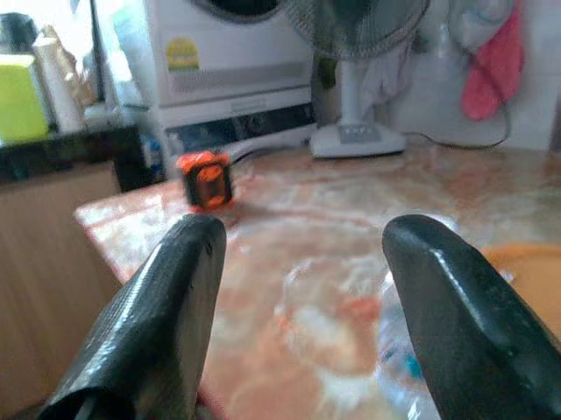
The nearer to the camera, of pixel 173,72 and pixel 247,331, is pixel 247,331.
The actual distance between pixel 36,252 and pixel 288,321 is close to 0.925 metres.
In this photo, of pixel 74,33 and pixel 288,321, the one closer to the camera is pixel 288,321.
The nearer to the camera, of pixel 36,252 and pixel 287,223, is pixel 287,223.
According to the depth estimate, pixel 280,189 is 0.693 metres from the camera.
